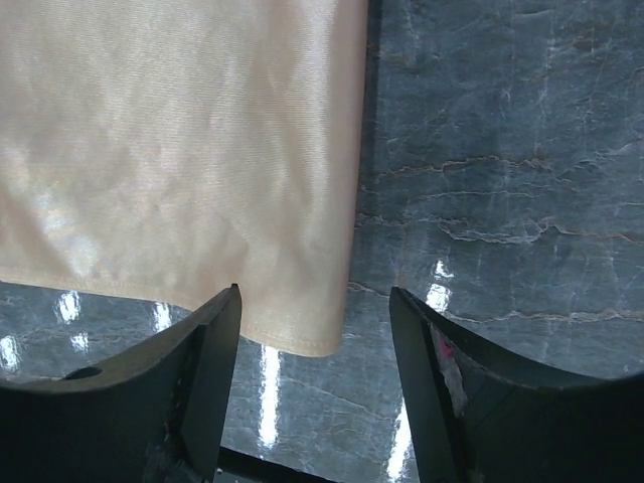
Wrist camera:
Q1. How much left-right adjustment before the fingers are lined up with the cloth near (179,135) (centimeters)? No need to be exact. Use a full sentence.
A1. The arm's lateral step to align the jaws with the cloth near (179,135) is 6 cm left.

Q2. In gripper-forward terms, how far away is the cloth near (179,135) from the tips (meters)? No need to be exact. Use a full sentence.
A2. Along where the gripper points, the separation between its tips and the cloth near (179,135) is 0.07 m.

